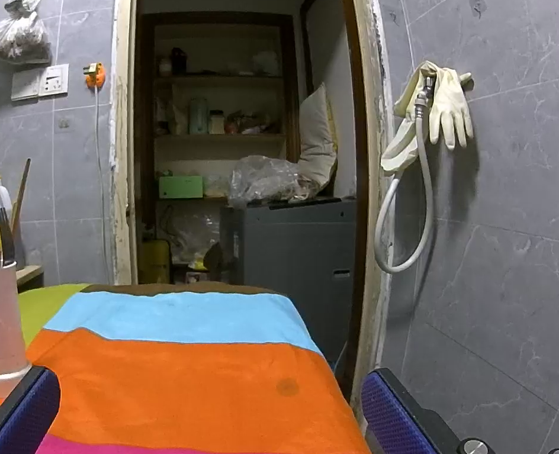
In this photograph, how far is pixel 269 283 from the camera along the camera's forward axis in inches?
52.13

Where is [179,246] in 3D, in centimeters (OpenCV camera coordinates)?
(-59.6, 11.4, 211.4)

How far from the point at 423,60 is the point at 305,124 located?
3.297ft

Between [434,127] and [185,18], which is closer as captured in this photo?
[434,127]

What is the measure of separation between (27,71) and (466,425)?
1452 mm

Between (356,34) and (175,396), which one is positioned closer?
(175,396)

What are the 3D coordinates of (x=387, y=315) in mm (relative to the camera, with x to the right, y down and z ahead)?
(331, 253, 1038)

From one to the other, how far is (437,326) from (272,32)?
2.01 metres

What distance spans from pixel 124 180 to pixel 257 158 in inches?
28.99

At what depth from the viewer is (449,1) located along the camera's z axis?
0.75m

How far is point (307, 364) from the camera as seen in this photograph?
0.37 m

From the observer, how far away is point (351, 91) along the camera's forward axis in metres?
1.50

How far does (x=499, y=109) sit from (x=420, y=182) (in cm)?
32.8

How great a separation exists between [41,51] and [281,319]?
88.1cm

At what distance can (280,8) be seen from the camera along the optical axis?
2035mm

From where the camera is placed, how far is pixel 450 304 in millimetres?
861

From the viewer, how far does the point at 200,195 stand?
6.606ft

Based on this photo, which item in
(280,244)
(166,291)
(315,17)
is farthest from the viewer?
(315,17)

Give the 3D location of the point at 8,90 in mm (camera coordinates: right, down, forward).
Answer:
(-707, -403, 739)

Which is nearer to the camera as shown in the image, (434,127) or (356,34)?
(434,127)

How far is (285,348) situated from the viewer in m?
0.40

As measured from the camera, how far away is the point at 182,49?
6.725ft

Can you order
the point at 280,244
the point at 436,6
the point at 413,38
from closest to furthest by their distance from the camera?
1. the point at 436,6
2. the point at 413,38
3. the point at 280,244
